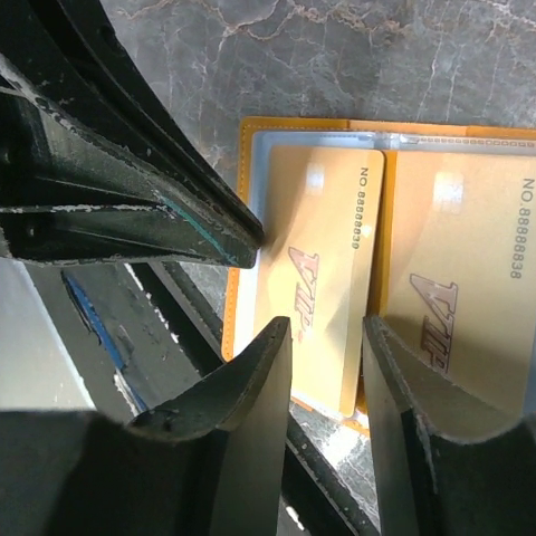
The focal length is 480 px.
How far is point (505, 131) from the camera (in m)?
0.125
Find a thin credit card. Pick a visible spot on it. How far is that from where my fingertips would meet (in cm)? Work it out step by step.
Where the fingertips would meet: pixel (327, 325), depth ≈ 14.9 cm
Thin credit card: pixel (325, 181), depth ≈ 15.7 cm
Ahead = object depth − fingertip depth = 15.7 − 14.9 = 0.8 cm
Right of the fingertips ≈ -0.1 cm
Down from the fingertips ≈ -4.6 cm
Straight-line distance = √(ahead² + right² + down²) = √(0.8² + (-0.1)² + (-4.6)²) = 4.7 cm
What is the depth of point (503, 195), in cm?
11.9
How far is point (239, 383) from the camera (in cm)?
9.0
